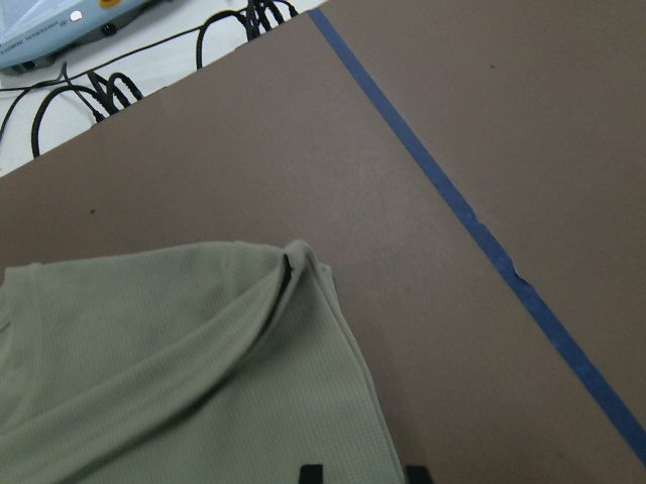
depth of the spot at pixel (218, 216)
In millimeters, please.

310 millimeters

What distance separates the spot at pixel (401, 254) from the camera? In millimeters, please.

271 millimeters

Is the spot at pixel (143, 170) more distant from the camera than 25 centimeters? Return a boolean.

true

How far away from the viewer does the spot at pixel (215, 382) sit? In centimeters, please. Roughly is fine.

26 centimeters

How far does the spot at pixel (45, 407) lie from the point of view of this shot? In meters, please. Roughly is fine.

0.28 meters

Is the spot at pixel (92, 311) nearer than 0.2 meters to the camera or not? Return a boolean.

false

